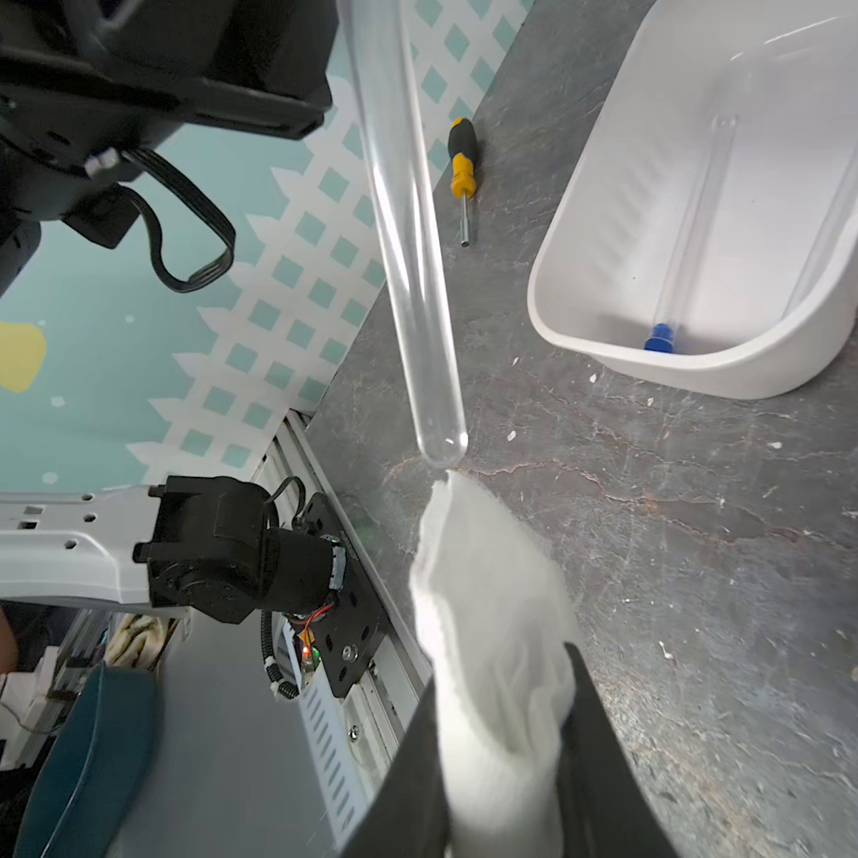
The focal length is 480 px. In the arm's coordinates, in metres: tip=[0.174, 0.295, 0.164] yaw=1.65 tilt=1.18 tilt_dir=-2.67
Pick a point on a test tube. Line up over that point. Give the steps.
Test tube: at (681, 275)
Spot straight below the gripper: (767, 717)
Gap right in the image ≈ 0.013 m, after correcting for the viewing angle (in raw pixels, the point is left of the landing spot)
Gap up in the image ≈ 0.215 m
Image right, in the arm's axes = (cos(yaw), sin(yaw)) = (cos(1.65), sin(1.65)) = (-0.079, 0.997)
Image up, in the arm's axes = (-sin(yaw), cos(yaw)) = (-0.997, -0.079)
Move = gap right · image right + gap up · image up = 0.013 · (-0.079, 0.997) + 0.215 · (-0.997, -0.079) = (-0.215, -0.004) m
Target = tip + move = (0.174, 0.295) + (-0.215, -0.004) = (-0.041, 0.291) m
Distance to move = √((-0.215)² + (-0.004)²) = 0.215 m
Lined up before the move (within 0.02 m)? 0.215 ≥ 0.02, so no
